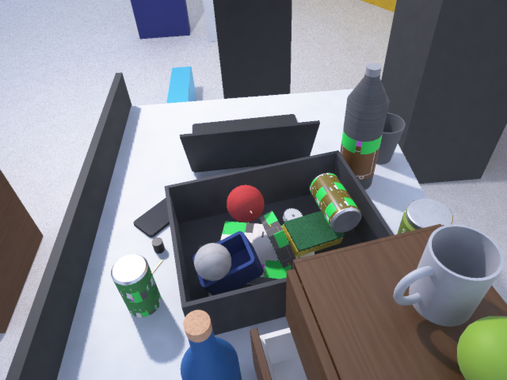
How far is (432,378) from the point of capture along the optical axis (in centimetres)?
41.9

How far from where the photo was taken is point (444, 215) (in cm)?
74.8

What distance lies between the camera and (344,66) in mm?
3090

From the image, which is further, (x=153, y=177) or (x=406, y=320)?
(x=153, y=177)

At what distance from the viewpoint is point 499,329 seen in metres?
0.377

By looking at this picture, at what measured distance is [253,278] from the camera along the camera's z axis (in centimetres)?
76.7

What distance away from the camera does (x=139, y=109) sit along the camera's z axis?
51.60 inches

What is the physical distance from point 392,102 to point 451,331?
1.772 meters

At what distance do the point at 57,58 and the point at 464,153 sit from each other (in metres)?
3.179

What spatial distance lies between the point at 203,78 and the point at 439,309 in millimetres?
2845

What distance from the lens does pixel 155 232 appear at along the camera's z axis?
92.5cm

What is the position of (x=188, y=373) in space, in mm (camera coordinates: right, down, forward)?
(-81, 226, 499)

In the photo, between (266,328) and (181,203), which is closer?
(266,328)

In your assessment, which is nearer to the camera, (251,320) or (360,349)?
(360,349)

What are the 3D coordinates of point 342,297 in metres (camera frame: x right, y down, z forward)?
(0.108, 0.130, 0.490)

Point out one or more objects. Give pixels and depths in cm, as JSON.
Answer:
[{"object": "sponge", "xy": [310, 233], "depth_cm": 82.7}, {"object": "bottle", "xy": [364, 124], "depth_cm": 86.0}]

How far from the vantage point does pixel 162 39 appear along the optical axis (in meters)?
3.593

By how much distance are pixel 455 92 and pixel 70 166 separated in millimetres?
2073
